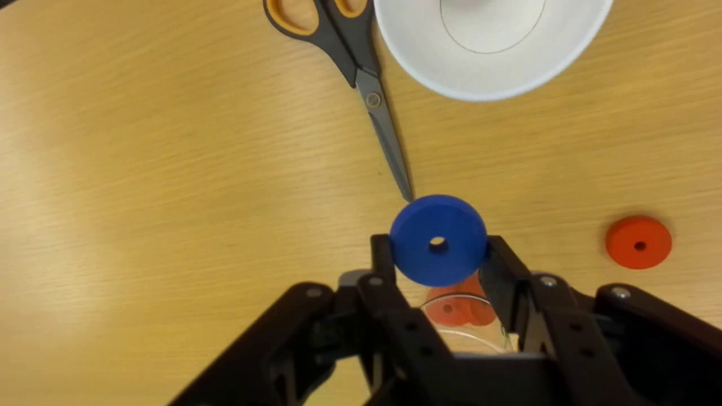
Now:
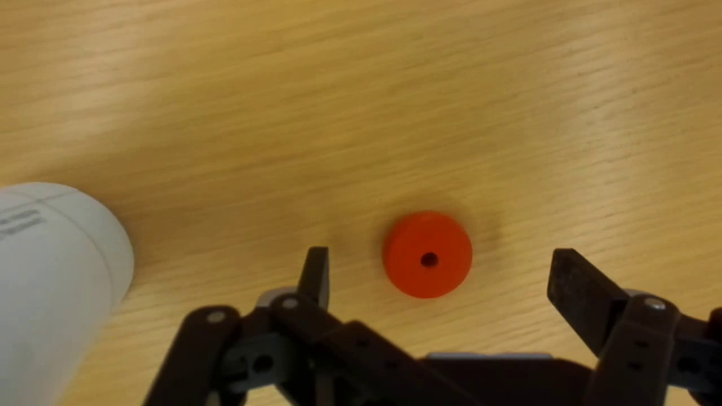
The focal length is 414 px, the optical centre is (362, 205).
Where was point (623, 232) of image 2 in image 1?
out of view
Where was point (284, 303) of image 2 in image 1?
on the gripper
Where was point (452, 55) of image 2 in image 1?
out of view
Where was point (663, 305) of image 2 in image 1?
on the gripper
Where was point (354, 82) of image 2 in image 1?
out of view
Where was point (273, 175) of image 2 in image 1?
out of view
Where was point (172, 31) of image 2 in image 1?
out of view
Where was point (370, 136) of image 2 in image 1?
out of view
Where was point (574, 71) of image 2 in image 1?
out of view
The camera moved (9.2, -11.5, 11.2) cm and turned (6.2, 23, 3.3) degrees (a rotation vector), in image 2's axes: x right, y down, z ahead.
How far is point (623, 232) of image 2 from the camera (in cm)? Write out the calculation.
In image 1: out of view, so can't triangulate
Estimated depth: about 18.4 cm
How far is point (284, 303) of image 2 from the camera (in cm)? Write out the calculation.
In image 1: it moves with the camera, so can't triangulate
Estimated depth: about 11.4 cm
